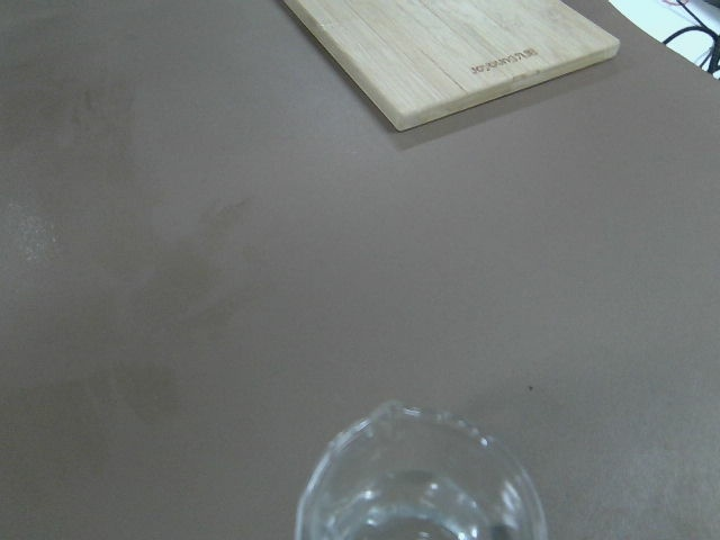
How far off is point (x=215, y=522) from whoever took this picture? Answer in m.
It's 0.250 m away.

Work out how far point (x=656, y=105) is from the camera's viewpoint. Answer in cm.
Around 45.1 cm.

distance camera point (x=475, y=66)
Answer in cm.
Roughly 44.8 cm.

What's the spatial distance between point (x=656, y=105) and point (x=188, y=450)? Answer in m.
approx 0.456 m

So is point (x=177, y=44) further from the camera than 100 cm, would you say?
no

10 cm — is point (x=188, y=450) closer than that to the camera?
no

